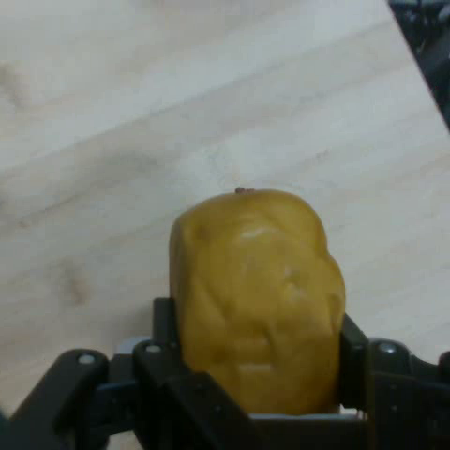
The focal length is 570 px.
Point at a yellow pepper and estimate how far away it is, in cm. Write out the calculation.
Pixel: (259, 292)
Edge pixels: (175, 301), (344, 301)
Size in the image = 344 - 175 = 169 px
Physical size ≈ 4.4 cm
Distance from the camera = focal length · physical size / size in the image = 570 · 4.4 / 169 = 14.8 cm
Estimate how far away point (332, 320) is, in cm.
14.6
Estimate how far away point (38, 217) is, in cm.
26.2
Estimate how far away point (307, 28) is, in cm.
28.2
